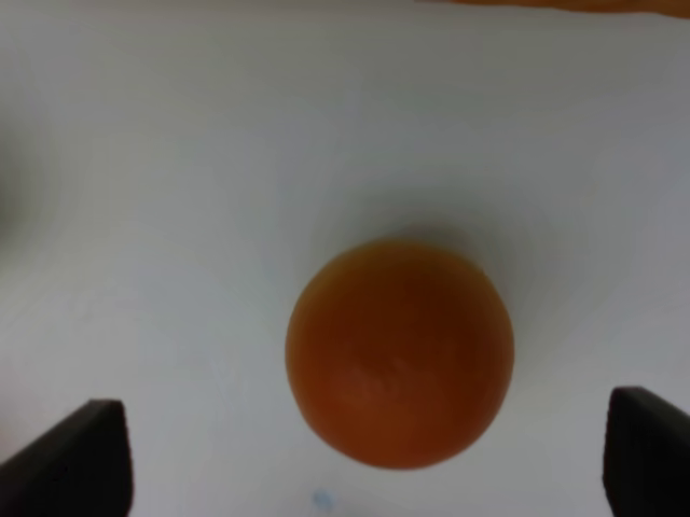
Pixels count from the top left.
Prompt: Say the depth of the peach.
Response: 17.8 cm

Prompt: Could you work out how far sideways the hand has to go to line up with the peach?
Response: Right by 1.0 cm

